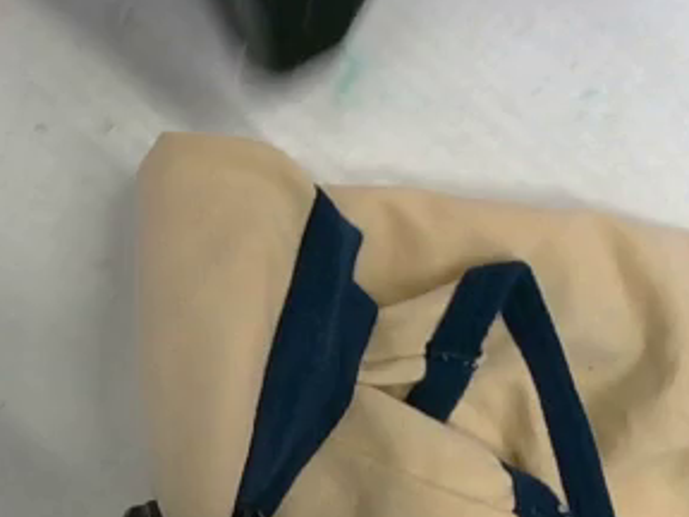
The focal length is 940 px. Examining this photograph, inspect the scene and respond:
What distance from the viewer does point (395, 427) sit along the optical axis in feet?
0.512

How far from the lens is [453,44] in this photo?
181 millimetres

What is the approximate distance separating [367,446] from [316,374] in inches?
0.61

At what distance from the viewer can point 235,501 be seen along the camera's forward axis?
13.4cm

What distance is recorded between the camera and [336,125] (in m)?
0.174

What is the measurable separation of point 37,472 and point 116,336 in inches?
1.09

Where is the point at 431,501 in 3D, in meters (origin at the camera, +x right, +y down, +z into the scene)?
(0.014, 0.040, 0.155)

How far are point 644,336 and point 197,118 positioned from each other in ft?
0.288

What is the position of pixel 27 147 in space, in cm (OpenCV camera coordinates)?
(-5.4, -1.9, 15.8)

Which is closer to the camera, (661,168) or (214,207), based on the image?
(214,207)

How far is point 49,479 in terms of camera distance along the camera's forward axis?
0.513ft

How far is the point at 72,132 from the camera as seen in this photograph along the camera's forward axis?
0.161 metres

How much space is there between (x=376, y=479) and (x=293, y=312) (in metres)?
0.032

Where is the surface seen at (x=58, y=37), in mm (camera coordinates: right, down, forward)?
(-49, -38, 161)

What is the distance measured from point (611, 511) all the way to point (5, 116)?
0.124 meters

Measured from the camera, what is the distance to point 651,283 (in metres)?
0.177

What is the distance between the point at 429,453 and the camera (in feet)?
0.515

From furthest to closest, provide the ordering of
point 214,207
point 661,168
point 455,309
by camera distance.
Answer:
point 661,168 → point 455,309 → point 214,207

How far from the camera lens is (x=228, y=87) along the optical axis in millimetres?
169

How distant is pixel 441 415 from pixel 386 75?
62 mm

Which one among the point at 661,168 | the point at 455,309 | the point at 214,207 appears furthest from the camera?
the point at 661,168

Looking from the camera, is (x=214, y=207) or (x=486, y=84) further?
(x=486, y=84)
